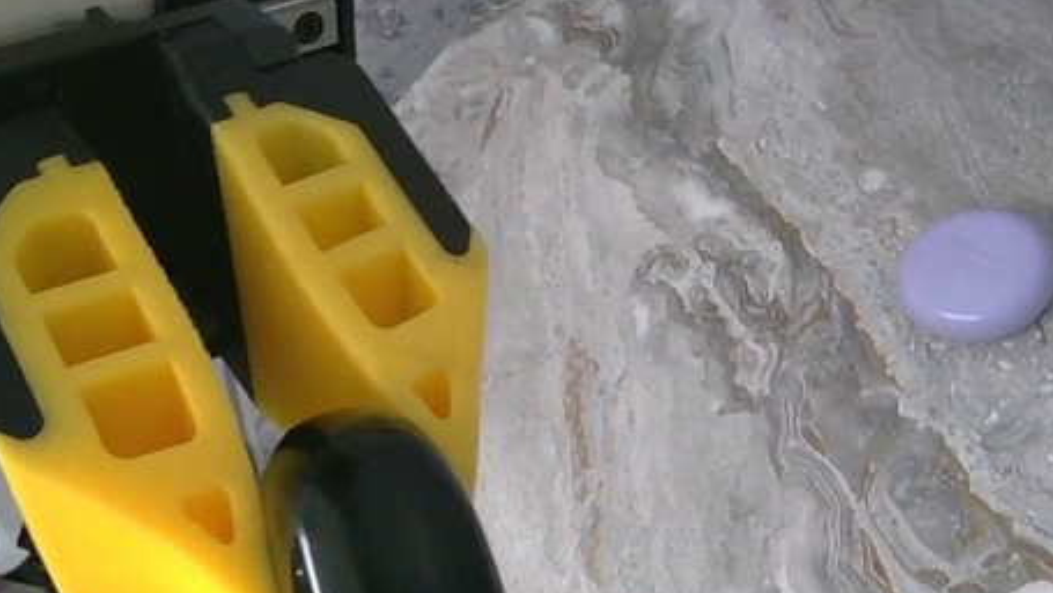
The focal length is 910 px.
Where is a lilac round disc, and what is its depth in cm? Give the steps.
Position in the image: (980, 276)
Endpoints: (980, 209), (980, 339)
Size in pixels = 339 − 209 = 130 px
Real size ≈ 4.8 cm
Depth = focal length × real size / size in pixels = 910 × 4.8 / 130 = 33.6 cm
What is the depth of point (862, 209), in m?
0.376
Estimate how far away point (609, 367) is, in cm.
43.4
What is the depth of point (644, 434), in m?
0.404
